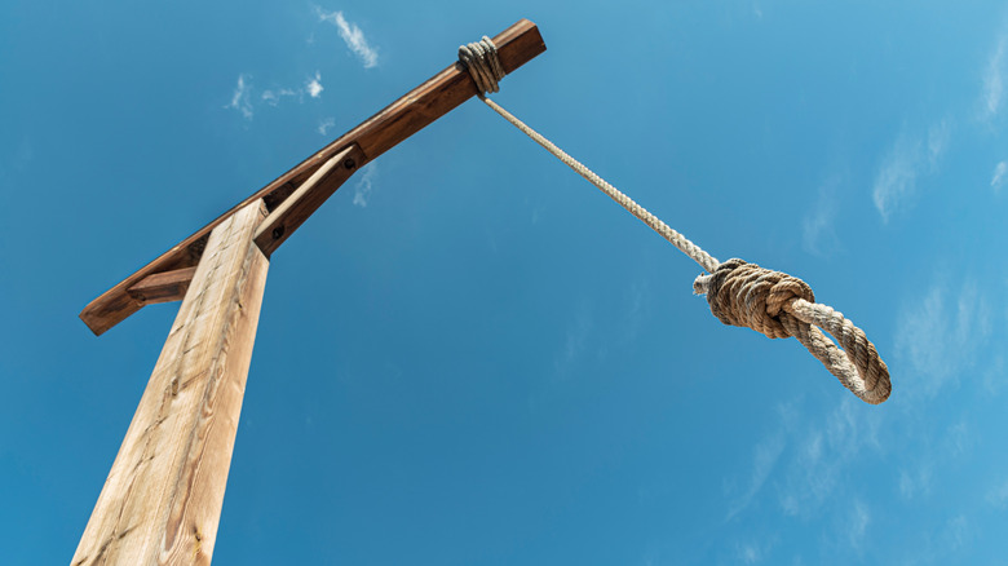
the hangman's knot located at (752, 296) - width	8.8 centimeters
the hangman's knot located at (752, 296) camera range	88.9 centimeters
